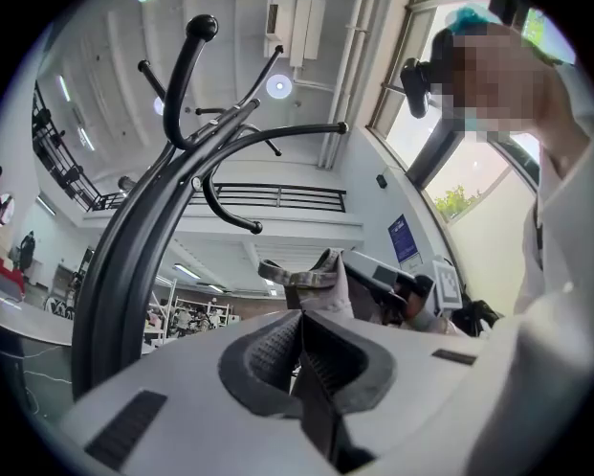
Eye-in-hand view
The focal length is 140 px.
[request] Give a pixel on any cap, and its distance along the optical axis in feet.
[reply] (322,280), 0.5 ft
[request] I'd like the distance from the camera to the spot at pixel (335,201). Give it in feet.
[reply] 9.7 ft
